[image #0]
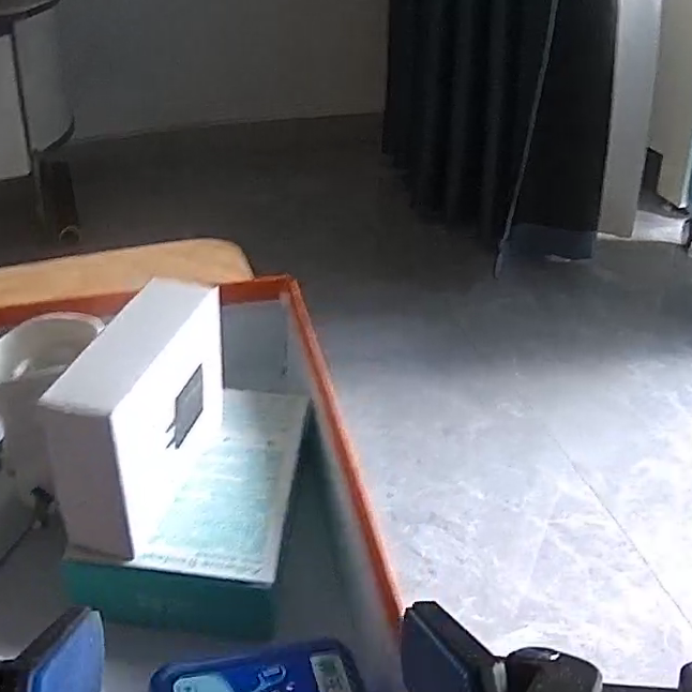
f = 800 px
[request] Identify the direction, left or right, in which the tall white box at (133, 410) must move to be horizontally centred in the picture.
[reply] right
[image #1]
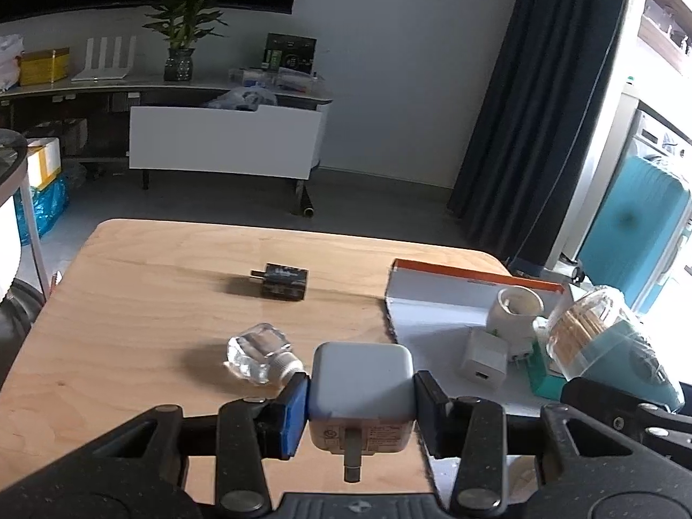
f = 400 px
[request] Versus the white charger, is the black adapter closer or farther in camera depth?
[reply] farther
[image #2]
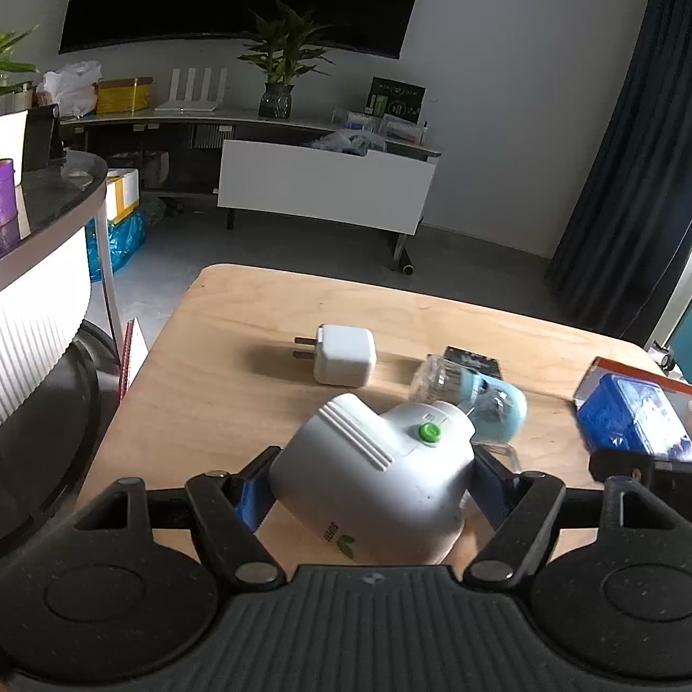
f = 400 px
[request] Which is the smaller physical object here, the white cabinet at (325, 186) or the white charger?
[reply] white charger
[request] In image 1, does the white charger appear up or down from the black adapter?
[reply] down
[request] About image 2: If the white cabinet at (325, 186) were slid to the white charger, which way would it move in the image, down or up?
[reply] down
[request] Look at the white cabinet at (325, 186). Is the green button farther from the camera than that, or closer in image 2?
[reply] closer
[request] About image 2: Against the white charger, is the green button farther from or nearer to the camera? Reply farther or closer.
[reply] closer
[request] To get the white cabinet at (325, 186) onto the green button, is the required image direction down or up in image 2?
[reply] down
